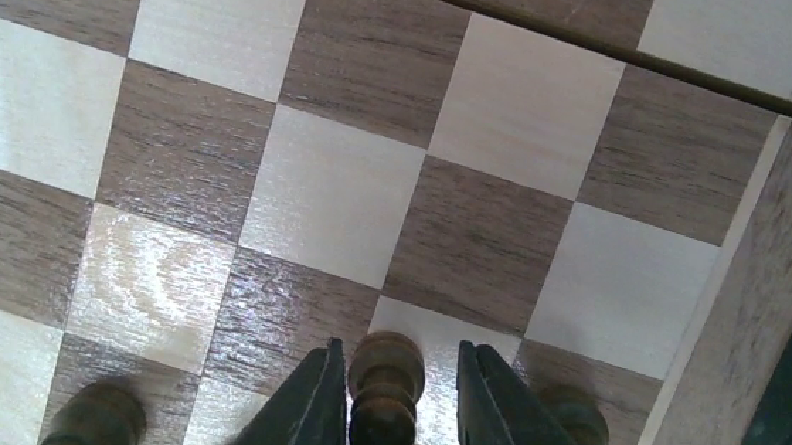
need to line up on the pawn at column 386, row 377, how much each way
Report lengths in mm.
Move the gripper 3 millimeters to the left and 5 millimeters down.
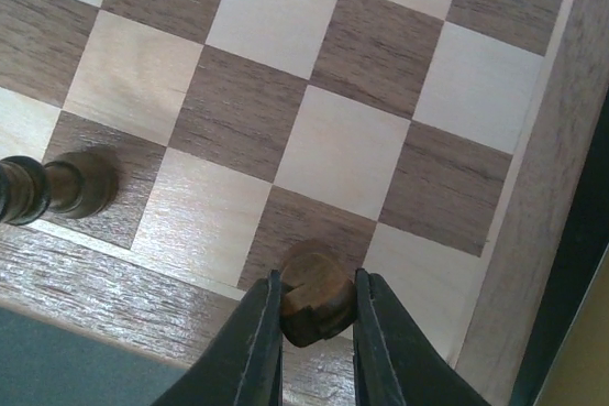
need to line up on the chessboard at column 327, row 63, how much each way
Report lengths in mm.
Move the gripper 3 millimeters to the right and 41 millimeters up.
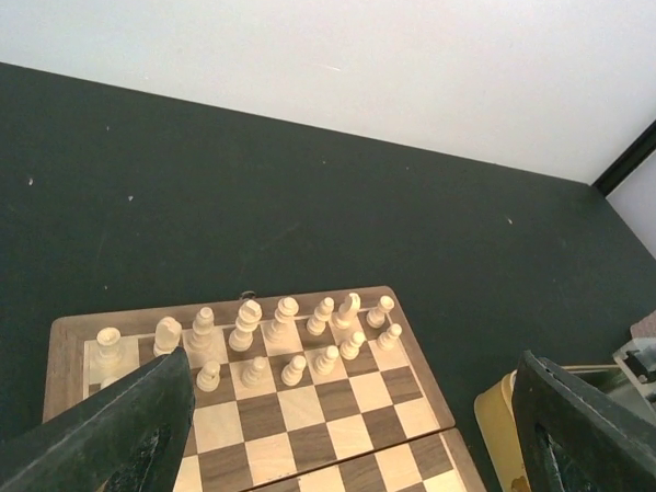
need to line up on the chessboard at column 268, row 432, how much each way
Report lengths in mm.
Move the gripper 61 millimeters to the left and 186 millimeters down.
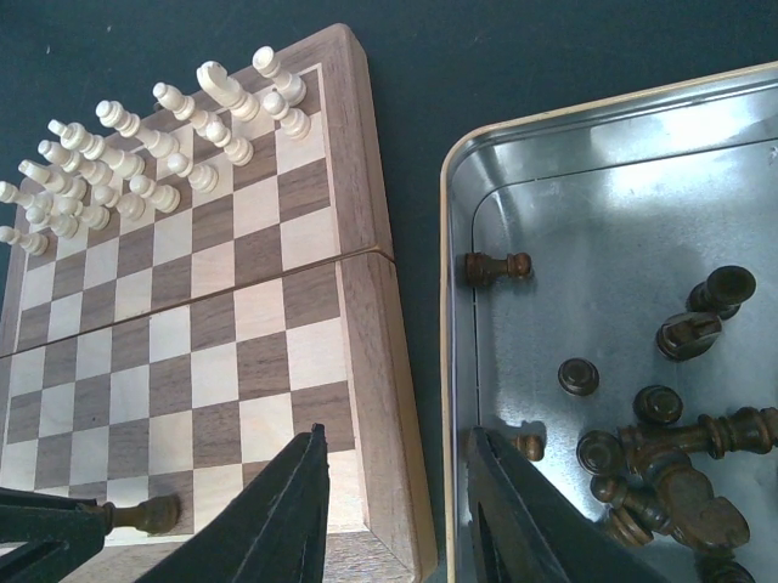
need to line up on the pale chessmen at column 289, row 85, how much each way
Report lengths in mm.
Move the gripper 59 millimeters to the left and 60 millimeters up.
